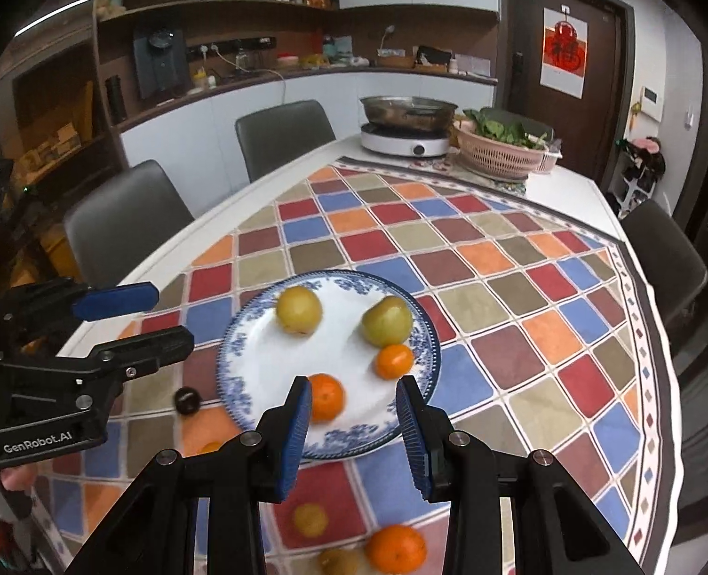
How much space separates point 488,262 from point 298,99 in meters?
1.338

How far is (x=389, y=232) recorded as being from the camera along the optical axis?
432mm

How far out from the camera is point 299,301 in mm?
272

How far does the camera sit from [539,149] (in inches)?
21.00

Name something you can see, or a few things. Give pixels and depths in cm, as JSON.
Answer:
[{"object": "bigger orange", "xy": [326, 396], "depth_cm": 21.5}, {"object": "dark round fruit", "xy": [187, 400], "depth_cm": 21.9}, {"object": "yellow pear", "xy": [298, 310], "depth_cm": 27.0}, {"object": "blue-and-white plate", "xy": [227, 358], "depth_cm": 26.3}, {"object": "green pear", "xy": [387, 321], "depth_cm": 25.4}]

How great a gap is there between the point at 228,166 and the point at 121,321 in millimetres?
930

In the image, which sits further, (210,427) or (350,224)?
(350,224)

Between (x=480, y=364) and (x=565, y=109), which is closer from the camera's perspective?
(x=480, y=364)

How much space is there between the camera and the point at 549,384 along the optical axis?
23.6cm

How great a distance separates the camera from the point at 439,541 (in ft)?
0.482

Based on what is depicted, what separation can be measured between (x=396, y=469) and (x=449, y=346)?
136 millimetres

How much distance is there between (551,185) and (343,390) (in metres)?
0.772

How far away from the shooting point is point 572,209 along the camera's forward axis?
1.732 ft

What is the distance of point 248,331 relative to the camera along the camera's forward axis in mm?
292

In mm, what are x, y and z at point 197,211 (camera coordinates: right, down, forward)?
(-610, -305, 995)

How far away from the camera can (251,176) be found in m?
0.771

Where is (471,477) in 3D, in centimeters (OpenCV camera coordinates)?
(3.0, 4.7, 5.7)

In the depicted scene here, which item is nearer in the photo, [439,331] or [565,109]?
[439,331]
